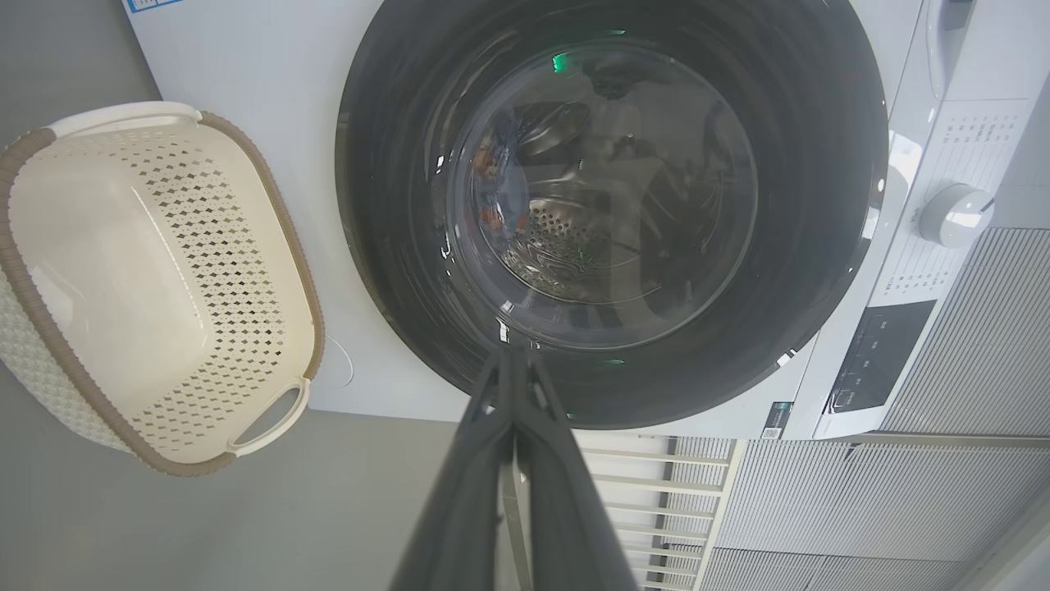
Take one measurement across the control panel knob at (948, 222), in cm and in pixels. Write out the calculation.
Actual size ≈ 5.2 cm
Endpoints: (937, 243), (968, 185)
Size in the image = sqrt((968 - 937)^2 + (243 - 185)^2) = 66 px
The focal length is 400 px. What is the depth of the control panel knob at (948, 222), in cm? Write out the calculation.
Distance from the camera = focal length * actual size / size in the image = 400 * 5.2 / 66 = 31.5 cm
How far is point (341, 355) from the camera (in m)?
0.525
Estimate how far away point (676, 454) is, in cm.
150.0
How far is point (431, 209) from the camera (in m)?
0.381
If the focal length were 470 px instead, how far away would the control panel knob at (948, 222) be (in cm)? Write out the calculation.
Distance from the camera = focal length * actual size / size in the image = 470 * 5.2 / 66 = 37.0 cm
